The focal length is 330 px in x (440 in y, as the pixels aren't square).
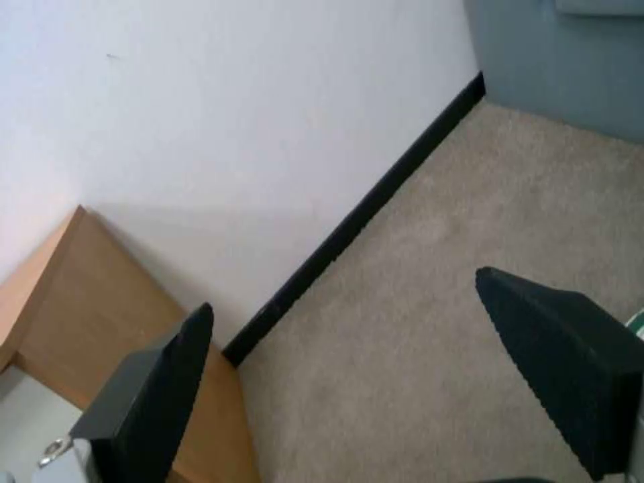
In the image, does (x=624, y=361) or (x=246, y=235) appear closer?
(x=624, y=361)

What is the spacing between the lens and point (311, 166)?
2.444 ft

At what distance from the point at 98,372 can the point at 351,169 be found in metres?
0.576

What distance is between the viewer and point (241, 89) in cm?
63.7

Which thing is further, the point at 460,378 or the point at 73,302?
the point at 460,378

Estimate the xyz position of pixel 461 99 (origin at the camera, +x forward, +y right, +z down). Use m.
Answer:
(0.840, 0.355, -0.286)

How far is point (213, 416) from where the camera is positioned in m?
0.614

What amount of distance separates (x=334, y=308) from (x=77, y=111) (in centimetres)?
56.8

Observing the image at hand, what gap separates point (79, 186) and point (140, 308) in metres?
0.201

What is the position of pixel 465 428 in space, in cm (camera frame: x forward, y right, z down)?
(50.3, 21.9, 21.0)

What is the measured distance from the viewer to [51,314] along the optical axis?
39.2 centimetres

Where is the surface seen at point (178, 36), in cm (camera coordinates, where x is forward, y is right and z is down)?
(56.9, -25.4, -27.8)

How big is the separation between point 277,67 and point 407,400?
53.0 cm

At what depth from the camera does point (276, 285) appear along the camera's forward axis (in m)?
0.812

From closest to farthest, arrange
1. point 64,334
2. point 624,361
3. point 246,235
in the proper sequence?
1. point 624,361
2. point 64,334
3. point 246,235

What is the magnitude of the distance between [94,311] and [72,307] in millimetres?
38

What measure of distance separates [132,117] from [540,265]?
0.748m

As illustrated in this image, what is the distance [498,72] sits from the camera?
0.765 meters

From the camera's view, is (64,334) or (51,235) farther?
(51,235)

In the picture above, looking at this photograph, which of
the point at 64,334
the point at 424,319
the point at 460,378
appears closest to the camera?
the point at 64,334

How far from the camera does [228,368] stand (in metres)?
0.791

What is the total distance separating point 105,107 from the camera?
56.2cm

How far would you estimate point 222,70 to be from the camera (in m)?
0.613
